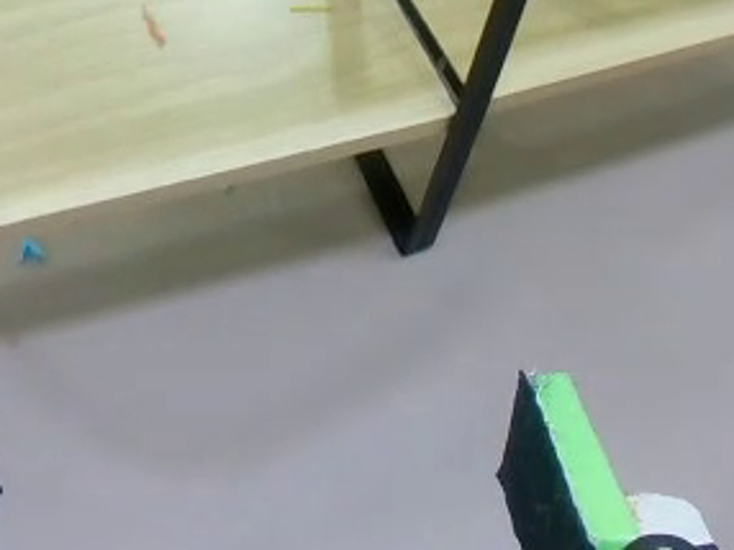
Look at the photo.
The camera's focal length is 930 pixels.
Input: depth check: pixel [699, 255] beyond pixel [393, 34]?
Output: yes
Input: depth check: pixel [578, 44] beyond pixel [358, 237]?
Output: no
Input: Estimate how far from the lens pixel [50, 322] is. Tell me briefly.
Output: Looking through the camera, pixel [50, 322] is about 0.577 m away.
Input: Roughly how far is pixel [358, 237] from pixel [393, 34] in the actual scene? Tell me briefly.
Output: The distance separating pixel [358, 237] and pixel [393, 34] is roughly 0.164 m.
